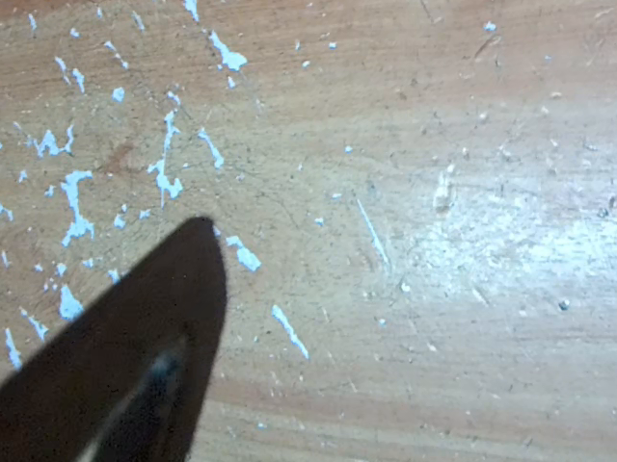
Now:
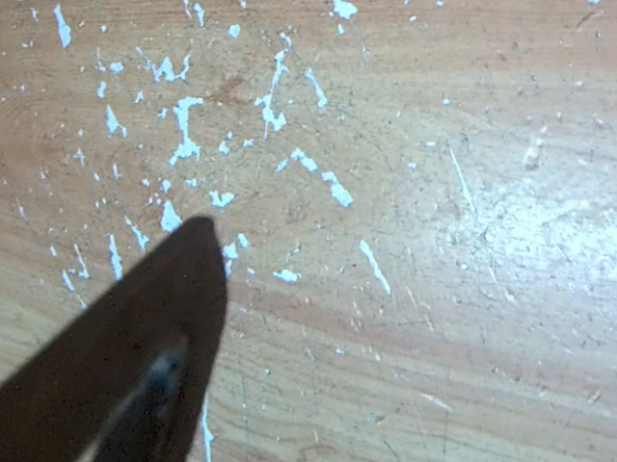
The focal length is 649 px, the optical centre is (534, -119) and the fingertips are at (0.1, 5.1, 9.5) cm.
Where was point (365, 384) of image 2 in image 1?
[292, 456]
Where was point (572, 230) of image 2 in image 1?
[489, 271]
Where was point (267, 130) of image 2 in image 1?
[163, 198]
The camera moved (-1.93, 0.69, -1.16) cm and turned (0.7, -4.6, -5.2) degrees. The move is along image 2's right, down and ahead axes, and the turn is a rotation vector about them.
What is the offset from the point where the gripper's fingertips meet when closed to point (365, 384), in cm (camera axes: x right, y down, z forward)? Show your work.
Match in image 1: (292, 456)
Lens distortion: small
Corrected for the turn = (292, 456) rotated by (-0.7, 4.6, 5.2) degrees = (298, 432)
Parallax in x = 298 - 365 = -67 px
Pixels from centre = 298 - 534 = -236 px
Depth = (focal length * move right - pixels from centre * move ahead) / parallax = (649 * (-1.93) - (-236) * (-1.16)) / (-67) = (-1252.57 - 273.76) / (-67) = -1526.33 / (-67) = 22.8 cm
Right of the camera ~ -5.9 cm
Down from the camera ~ 16.6 cm
Offset = (right, down, depth) - fingertips = (-5.9, 16.6, 22.8) - (0.1, 5.1, 9.5) = (-6.0, 11.5, 13.3) cm
Between the fingers? no
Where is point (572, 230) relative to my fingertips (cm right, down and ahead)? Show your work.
Match in image 1: (489, 271)
Lens distortion: small
Corrected for the turn = (489, 271) rotated by (-0.7, 4.6, 5.2) degrees = (505, 277)
Parallax in x = 505 - 572 = -67 px
Pixels from centre = 505 - 534 = -29 px
Depth = (focal length * move right - pixels from centre * move ahead) / parallax = (649 * (-1.93) - (-29) * (-1.16)) / (-67) = (-1252.57 - 33.64) / (-67) = -1286.21 / (-67) = 19.2 cm
Right of the camera ~ 1.1 cm
Down from the camera ~ 9.7 cm
Offset = (right, down, depth) - fingertips = (1.1, 9.7, 19.2) - (0.1, 5.1, 9.5) = (1.0, 4.6, 9.7) cm
Between the fingers? no
